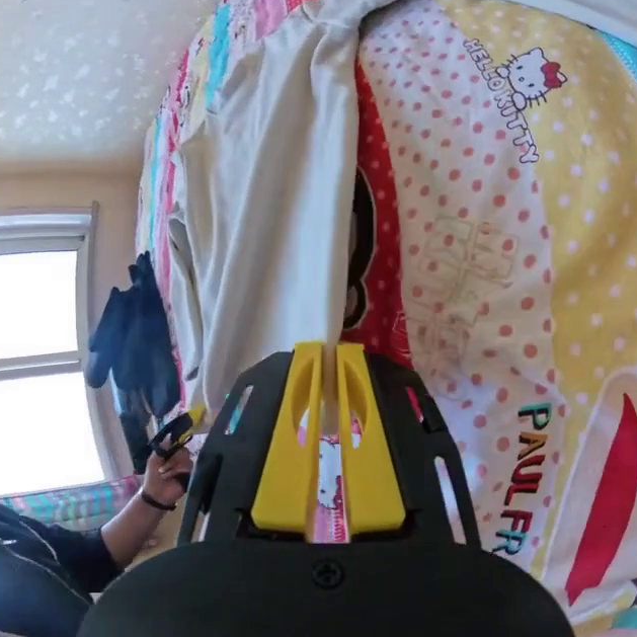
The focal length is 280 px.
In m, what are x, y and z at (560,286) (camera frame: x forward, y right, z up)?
(0.120, 0.131, 0.022)

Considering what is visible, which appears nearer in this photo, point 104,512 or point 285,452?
point 285,452

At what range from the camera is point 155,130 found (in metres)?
1.040

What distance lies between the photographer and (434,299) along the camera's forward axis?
0.177 metres

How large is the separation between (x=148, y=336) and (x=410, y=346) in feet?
2.491

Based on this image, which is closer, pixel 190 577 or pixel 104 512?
pixel 190 577

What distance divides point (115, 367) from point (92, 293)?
87.1cm

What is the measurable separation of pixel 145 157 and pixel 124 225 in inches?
17.66

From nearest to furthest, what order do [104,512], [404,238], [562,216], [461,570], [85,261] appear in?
1. [461,570]
2. [562,216]
3. [404,238]
4. [104,512]
5. [85,261]

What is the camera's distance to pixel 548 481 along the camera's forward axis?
0.364 ft

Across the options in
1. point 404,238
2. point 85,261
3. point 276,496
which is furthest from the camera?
point 85,261

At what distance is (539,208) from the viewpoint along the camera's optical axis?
127mm

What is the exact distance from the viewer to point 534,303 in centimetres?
13.1

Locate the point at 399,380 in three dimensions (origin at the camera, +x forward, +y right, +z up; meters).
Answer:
(0.095, 0.028, -0.021)

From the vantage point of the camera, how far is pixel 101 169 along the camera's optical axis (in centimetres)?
130.7

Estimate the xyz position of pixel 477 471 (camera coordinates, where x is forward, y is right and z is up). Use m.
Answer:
(0.145, 0.102, -0.095)

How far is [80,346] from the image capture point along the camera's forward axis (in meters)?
1.318

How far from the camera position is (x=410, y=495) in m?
0.058

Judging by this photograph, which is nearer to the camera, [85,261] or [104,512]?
[104,512]

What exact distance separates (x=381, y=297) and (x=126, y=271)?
5.515ft

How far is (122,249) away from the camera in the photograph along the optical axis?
140.7cm

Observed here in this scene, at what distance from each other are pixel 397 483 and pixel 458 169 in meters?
0.189

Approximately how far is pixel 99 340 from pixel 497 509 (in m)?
0.977
